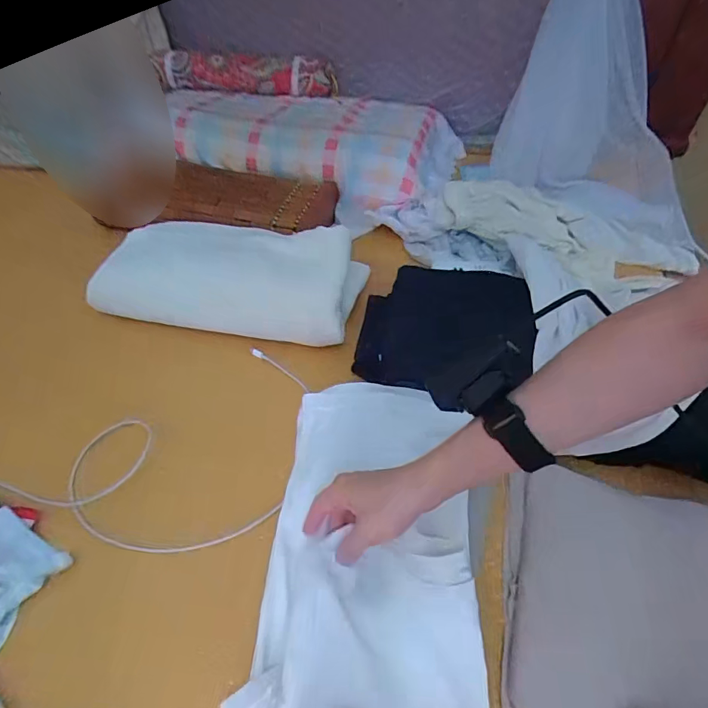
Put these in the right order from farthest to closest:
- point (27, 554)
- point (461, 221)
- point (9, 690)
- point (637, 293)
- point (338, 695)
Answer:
point (461, 221)
point (637, 293)
point (27, 554)
point (9, 690)
point (338, 695)

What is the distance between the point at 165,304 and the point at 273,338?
5.90 inches

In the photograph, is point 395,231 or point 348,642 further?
point 395,231

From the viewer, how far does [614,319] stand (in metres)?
0.29

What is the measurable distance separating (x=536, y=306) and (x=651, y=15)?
632mm

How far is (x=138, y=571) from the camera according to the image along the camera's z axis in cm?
42.8

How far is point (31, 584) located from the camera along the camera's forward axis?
1.346 feet

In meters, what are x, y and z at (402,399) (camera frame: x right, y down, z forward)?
(0.055, 0.051, 0.498)

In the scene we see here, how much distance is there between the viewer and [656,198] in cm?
97.2

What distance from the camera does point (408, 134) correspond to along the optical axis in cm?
78.8

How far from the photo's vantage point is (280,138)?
0.76 metres

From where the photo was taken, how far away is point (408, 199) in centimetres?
77.2

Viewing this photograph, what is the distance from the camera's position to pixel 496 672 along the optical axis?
0.39 metres

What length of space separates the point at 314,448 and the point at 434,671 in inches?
9.00

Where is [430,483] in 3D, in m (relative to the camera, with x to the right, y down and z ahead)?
(0.057, 0.098, 0.334)

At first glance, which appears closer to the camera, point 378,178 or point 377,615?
point 377,615

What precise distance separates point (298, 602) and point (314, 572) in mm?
26

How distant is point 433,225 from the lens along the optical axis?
72.1 cm

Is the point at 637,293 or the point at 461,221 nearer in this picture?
the point at 637,293

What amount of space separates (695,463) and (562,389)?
30.9cm

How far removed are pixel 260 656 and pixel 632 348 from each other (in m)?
0.38

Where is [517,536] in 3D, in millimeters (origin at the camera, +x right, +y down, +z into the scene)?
(160, 179, 432)

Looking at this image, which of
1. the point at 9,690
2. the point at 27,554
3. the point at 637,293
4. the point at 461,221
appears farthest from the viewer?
the point at 461,221
